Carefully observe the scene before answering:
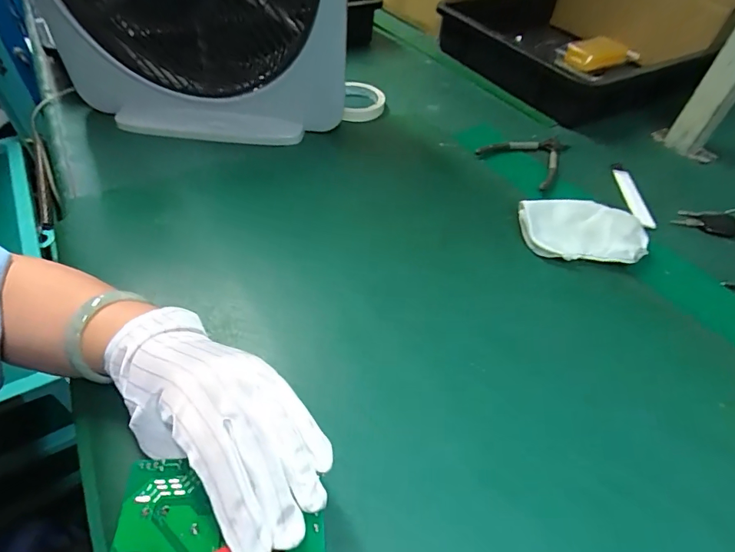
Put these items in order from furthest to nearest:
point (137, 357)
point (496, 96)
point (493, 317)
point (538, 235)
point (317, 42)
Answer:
1. point (496, 96)
2. point (317, 42)
3. point (538, 235)
4. point (493, 317)
5. point (137, 357)

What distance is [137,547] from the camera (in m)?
0.221

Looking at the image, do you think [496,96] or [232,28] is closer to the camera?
[232,28]

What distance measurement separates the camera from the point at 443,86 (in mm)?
731

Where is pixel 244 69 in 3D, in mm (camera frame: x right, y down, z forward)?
(-156, -261, 540)

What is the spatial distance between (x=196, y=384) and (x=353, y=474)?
14.2 cm

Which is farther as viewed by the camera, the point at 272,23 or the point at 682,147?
the point at 682,147

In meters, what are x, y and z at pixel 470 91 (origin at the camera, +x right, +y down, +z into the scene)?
(0.169, -0.304, 0.708)

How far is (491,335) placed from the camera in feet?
1.300

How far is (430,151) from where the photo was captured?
57.6 cm

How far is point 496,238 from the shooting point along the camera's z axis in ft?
1.608

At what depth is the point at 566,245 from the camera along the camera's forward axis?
462 millimetres

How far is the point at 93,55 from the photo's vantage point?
0.519 meters

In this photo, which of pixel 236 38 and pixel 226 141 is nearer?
pixel 236 38

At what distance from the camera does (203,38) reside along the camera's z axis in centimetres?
48.9

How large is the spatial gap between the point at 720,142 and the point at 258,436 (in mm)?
817

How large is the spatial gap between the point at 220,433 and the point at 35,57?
0.797 meters

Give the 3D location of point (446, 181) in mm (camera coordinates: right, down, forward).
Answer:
(98, -117, 535)

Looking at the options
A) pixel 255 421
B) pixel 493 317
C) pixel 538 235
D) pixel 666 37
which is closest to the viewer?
pixel 255 421

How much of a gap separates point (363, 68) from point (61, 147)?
0.491 meters

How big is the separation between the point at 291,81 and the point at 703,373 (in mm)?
557

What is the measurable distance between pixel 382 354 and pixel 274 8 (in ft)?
1.258

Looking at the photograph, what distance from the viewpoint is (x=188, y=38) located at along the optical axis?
50.8 cm
